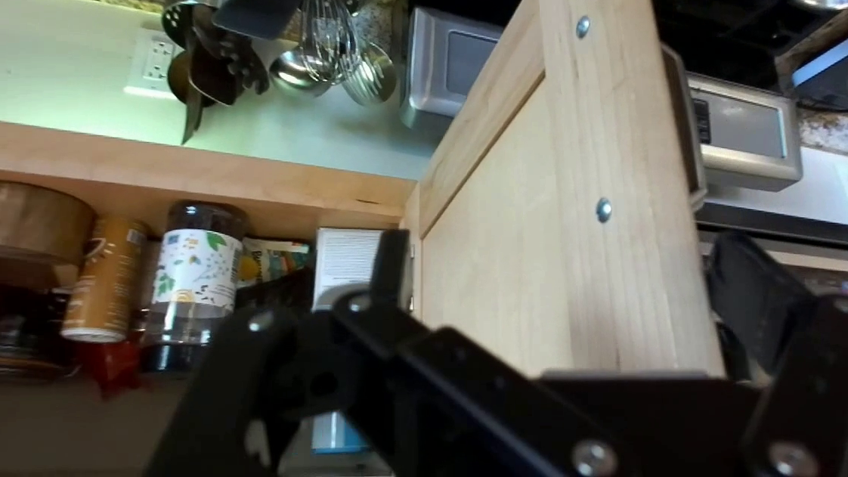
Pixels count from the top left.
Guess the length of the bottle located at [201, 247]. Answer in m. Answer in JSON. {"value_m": 0.143}
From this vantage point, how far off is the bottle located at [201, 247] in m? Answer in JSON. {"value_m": 0.476}
